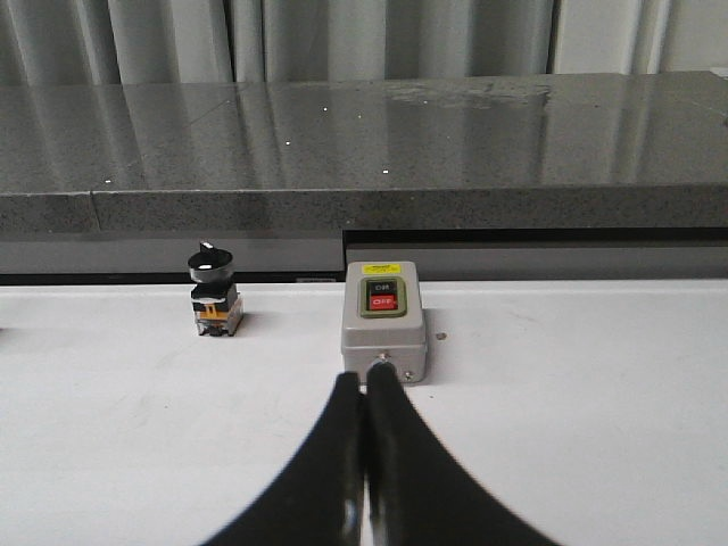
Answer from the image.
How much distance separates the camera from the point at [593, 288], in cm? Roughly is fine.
52

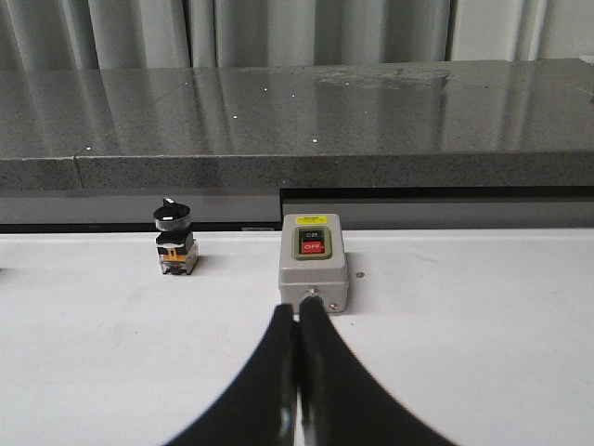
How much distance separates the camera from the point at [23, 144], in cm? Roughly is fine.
55

